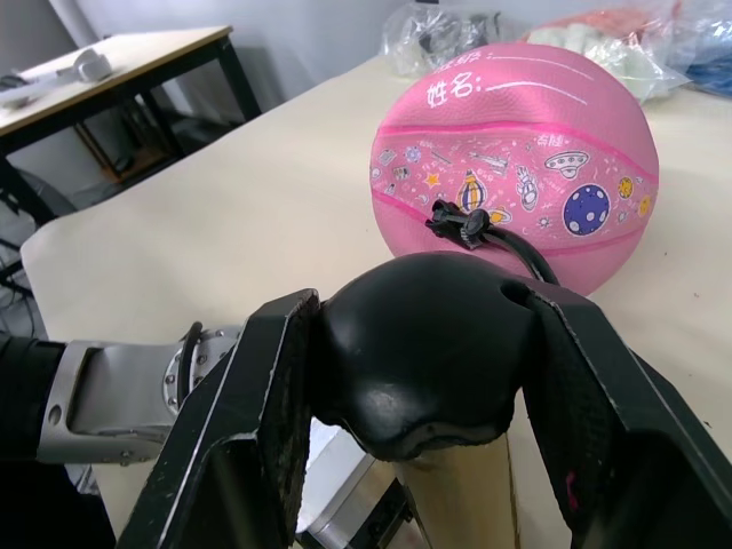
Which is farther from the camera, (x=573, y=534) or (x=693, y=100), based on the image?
(x=693, y=100)

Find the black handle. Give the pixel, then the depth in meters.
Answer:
(416, 344), 0.073 meters

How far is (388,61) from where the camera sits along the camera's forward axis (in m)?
0.745

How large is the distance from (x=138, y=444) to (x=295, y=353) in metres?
0.219

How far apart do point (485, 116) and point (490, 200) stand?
1.76 inches

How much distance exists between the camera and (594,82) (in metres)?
0.232

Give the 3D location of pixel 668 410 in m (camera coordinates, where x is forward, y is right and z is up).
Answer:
(0.059, 0.040, -0.019)

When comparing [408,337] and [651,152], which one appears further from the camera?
[651,152]

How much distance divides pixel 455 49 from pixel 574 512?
2.272 feet

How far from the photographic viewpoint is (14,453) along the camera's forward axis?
0.727 feet

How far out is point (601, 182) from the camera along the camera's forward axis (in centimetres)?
22.7

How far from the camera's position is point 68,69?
1260mm

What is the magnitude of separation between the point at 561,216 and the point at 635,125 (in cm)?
7.0

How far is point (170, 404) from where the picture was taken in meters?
0.232

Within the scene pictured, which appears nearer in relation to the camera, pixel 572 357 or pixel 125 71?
pixel 572 357

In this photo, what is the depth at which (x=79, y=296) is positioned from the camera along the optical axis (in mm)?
503

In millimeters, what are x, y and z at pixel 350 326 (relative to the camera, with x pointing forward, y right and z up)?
(80, -3, -10)

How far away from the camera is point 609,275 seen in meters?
0.265
